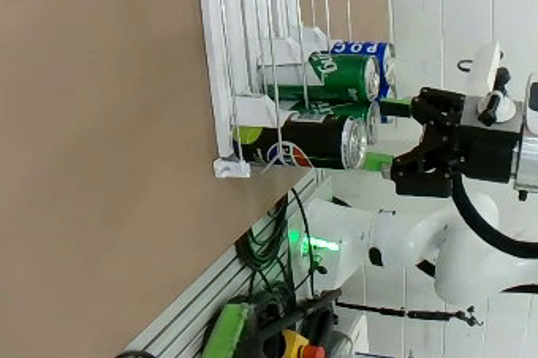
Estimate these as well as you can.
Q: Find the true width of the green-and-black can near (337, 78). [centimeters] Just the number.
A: 5.3
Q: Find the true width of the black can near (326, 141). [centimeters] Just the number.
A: 5.1
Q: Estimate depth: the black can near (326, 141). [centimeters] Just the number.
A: 56.1
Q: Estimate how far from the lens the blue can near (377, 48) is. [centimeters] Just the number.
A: 67.7
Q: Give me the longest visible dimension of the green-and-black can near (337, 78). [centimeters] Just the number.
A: 13.0
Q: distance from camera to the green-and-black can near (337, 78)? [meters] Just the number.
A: 0.623
